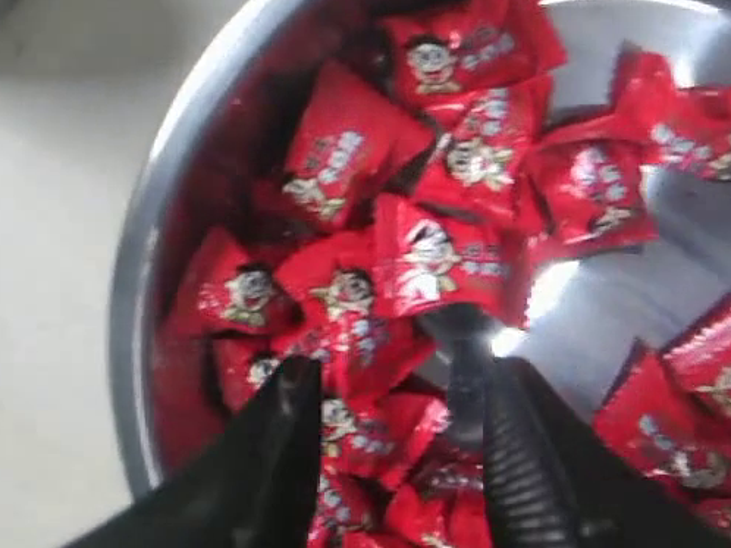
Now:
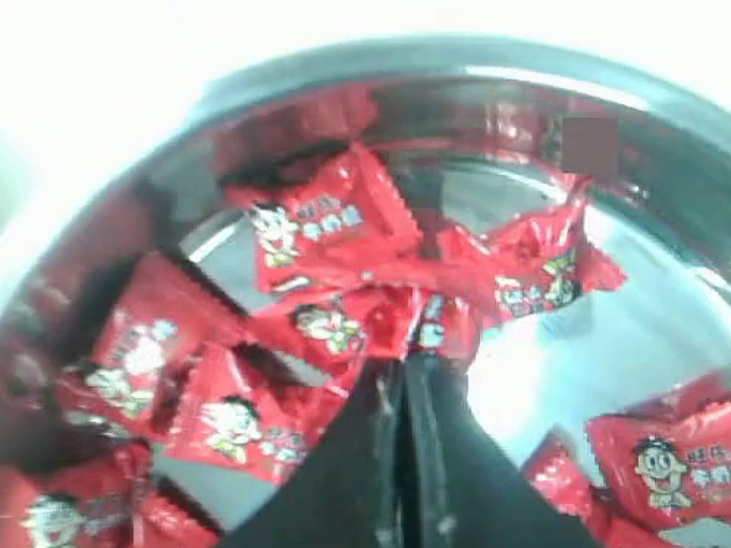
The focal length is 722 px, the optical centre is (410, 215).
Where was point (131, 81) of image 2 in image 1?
out of view
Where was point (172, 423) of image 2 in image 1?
[368, 232]
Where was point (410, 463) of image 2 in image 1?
on the gripper
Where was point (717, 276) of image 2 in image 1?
out of view
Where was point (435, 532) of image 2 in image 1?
on the gripper
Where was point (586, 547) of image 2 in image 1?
on the gripper
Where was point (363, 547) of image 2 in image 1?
on the gripper
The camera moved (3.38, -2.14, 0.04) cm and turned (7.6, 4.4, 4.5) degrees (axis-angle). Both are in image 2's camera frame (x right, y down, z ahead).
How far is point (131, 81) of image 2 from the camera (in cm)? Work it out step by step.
Same point in image 1: out of view, so can't triangulate
Depth by eye ≈ 17.9 cm
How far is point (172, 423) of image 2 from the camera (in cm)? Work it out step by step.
Same point in image 1: (368, 232)
Lens distortion: small
Without the rotation = (368, 232) rotated by (-7.6, -4.4, -4.5) degrees = (316, 335)
Disparity in x = 316 - 172 = 144 px
Pixels from centre = 316 - 410 = -94 px
Depth = (focal length × move right - pixels from centre × move ahead) / disparity = (722 × 3.38 - (-94) × 0.04) / 144 = (2440.36 - (-3.76)) / 144 = 2444.12 / 144 = 17.0 cm
